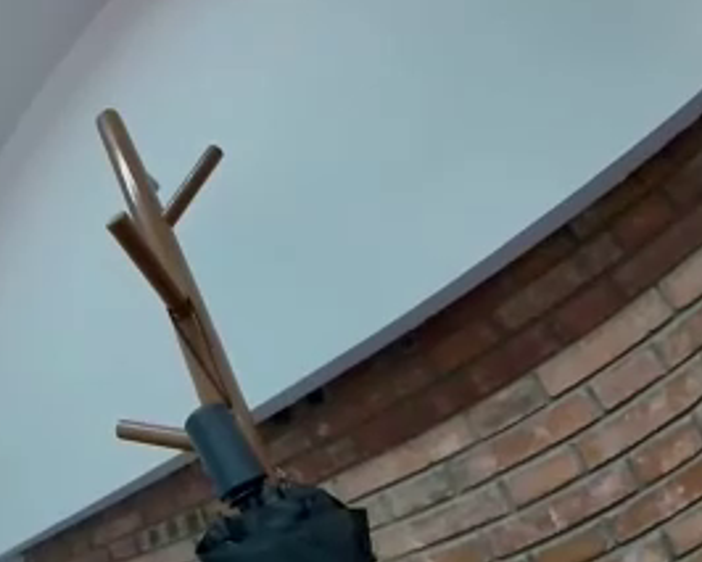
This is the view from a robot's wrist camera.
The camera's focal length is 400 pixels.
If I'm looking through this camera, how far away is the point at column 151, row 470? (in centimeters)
64.7
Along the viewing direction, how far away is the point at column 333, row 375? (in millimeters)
671
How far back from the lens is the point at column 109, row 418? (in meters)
0.717
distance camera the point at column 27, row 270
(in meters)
1.025
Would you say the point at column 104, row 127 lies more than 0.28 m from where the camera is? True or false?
True.
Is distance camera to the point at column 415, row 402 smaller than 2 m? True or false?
True.
